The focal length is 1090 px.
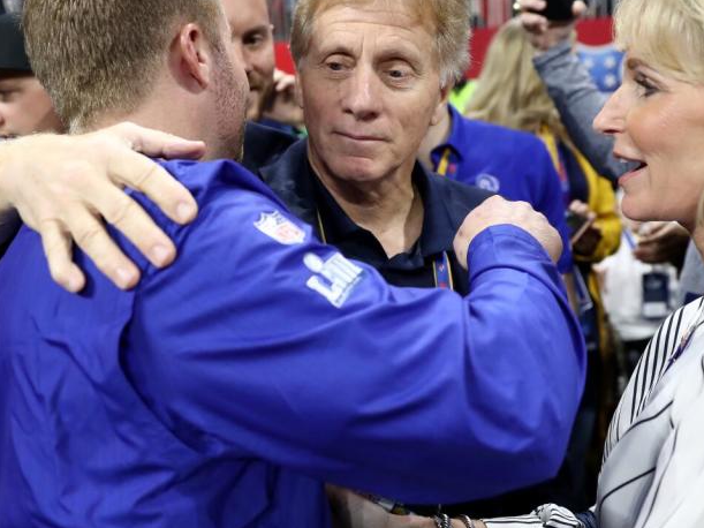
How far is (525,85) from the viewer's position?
4.77m

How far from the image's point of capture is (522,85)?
4.78 metres

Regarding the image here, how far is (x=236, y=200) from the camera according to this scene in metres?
1.37

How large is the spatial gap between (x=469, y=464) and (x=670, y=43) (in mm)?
697

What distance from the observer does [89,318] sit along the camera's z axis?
4.42 feet

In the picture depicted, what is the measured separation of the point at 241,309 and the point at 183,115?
0.47m

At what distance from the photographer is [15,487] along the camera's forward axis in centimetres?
152

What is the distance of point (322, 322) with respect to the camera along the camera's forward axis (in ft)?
4.23

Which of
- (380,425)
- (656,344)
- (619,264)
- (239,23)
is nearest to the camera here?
(380,425)

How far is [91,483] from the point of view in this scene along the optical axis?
54.6 inches

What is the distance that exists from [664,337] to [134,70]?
0.97 meters

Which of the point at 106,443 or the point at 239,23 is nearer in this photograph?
the point at 106,443

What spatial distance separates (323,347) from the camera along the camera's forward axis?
4.21 ft

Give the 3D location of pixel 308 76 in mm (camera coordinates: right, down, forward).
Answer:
(-94, -402, 2365)

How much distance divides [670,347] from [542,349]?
529 mm

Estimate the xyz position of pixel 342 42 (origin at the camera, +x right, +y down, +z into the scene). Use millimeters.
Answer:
(-19, -460, 2279)

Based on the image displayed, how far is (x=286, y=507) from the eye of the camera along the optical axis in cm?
146

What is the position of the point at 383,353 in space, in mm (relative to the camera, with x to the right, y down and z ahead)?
(37, 105, 1283)

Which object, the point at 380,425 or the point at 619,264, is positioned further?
the point at 619,264

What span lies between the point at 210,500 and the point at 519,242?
1.80 feet

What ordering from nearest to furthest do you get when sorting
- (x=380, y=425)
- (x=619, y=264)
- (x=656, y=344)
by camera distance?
(x=380, y=425) < (x=656, y=344) < (x=619, y=264)

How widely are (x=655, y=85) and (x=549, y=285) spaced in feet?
1.28

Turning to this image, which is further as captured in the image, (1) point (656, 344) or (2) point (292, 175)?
(2) point (292, 175)
